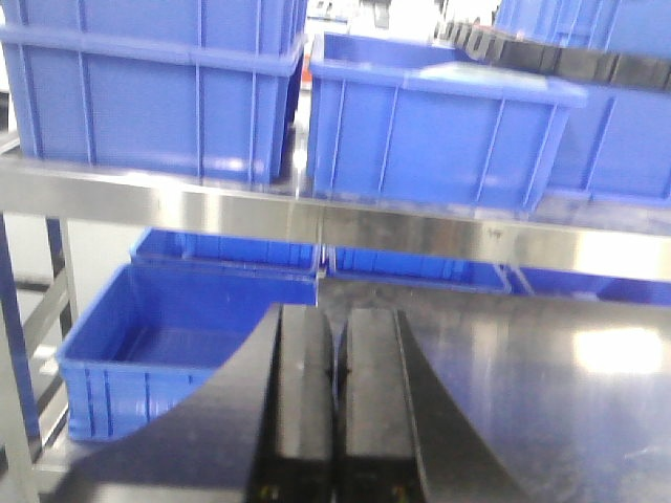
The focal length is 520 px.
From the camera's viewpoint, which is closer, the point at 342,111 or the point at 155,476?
the point at 155,476

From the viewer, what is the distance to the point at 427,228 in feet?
2.122

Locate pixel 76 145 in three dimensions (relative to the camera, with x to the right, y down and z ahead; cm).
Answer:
(-30.7, -10.2, 65.1)

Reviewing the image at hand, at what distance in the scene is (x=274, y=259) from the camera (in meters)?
1.426

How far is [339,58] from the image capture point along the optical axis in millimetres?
898

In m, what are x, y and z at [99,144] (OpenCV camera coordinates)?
(-0.279, -0.104, 0.651)

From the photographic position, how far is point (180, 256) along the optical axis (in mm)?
1399

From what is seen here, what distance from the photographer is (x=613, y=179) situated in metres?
0.793

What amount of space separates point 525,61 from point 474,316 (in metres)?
0.365

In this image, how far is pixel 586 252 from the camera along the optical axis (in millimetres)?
664

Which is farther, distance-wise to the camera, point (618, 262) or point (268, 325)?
point (618, 262)

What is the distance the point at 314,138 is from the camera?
676 millimetres

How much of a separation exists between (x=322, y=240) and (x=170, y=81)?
10.39 inches

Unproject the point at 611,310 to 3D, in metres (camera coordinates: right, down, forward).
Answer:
(0.373, 0.108, 0.679)

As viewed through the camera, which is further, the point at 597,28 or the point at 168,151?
the point at 597,28

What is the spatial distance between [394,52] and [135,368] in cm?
67.7

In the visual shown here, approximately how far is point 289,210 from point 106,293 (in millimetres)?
543

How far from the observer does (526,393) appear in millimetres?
516

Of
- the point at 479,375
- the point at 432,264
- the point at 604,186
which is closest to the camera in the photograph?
the point at 479,375

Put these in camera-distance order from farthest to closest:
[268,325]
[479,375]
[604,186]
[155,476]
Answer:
[604,186] > [479,375] > [268,325] > [155,476]

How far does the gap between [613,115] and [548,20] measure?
0.680ft

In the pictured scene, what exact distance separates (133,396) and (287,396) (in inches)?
34.22

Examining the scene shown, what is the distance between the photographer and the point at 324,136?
0.666 meters
